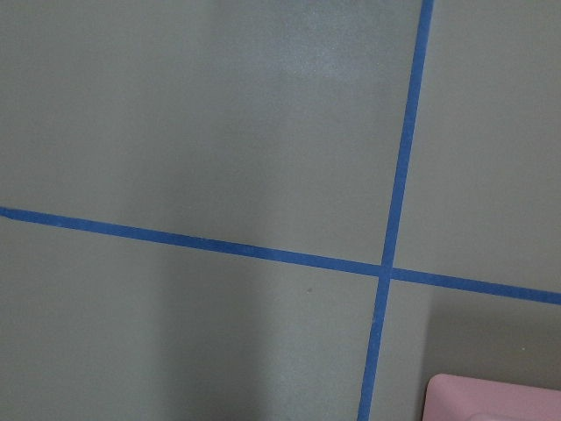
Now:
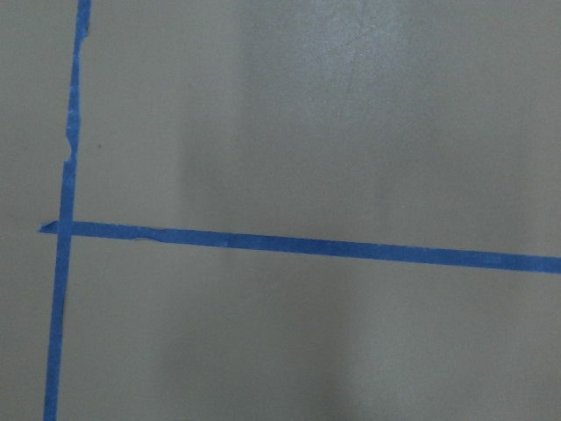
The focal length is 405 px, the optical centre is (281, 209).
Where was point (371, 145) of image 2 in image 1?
[171, 161]
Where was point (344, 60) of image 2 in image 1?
[157, 97]
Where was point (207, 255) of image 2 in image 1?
[45, 231]
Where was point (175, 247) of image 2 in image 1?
[22, 224]
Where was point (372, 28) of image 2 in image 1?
[179, 76]
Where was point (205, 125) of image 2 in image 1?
[52, 135]
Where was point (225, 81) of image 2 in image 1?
[70, 103]
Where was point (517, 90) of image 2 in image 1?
[275, 132]
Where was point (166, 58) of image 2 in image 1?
[27, 81]
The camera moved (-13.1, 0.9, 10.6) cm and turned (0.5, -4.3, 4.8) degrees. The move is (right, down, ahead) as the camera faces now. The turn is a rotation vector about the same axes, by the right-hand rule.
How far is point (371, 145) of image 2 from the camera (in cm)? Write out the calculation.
Same point in image 1: (171, 161)
Lens distortion: small
With the camera's turn undone = (171, 161) rotated by (-0.5, 4.3, -4.8) degrees = (200, 173)
Shift in x = 200 − 371 = -171 px
Pixels from centre = 200 − 281 = -81 px
Depth = (focal length × move right − pixels from centre × move ahead) / shift = (405 × (-13.1) − (-81) × 10.6) / (-171) = (-5305.5 − (-858.6)) / (-171) = -4446.9 / (-171) = 26.0 cm
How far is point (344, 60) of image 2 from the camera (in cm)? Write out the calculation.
Same point in image 1: (157, 97)
Lens distortion: small
With the camera's turn undone = (157, 97) rotated by (-0.5, 4.3, -4.8) degrees = (181, 112)
Shift in x = 181 − 344 = -163 px
Pixels from centre = 181 − 281 = -100 px
Depth = (focal length × move right − pixels from centre × move ahead) / shift = (405 × (-13.1) − (-100) × 10.6) / (-163) = (-5305.5 − (-1060)) / (-163) = -4245.5 / (-163) = 26.0 cm
